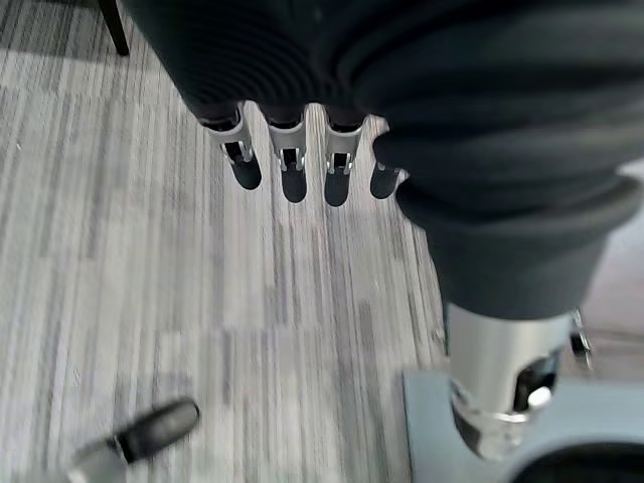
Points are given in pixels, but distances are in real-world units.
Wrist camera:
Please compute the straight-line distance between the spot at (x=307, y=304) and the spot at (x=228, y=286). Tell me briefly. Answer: Close to 18 cm.
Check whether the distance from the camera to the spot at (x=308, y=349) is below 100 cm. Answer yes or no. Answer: yes
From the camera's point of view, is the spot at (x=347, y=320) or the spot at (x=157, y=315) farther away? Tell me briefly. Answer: The spot at (x=347, y=320) is further.
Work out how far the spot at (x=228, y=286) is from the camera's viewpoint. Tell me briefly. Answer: Looks like 67 cm.
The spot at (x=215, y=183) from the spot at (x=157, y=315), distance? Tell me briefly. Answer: The distance is about 31 cm.
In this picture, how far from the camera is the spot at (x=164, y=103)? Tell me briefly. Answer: It's about 74 cm away.
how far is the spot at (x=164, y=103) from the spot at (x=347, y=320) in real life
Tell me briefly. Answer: Just about 66 cm.
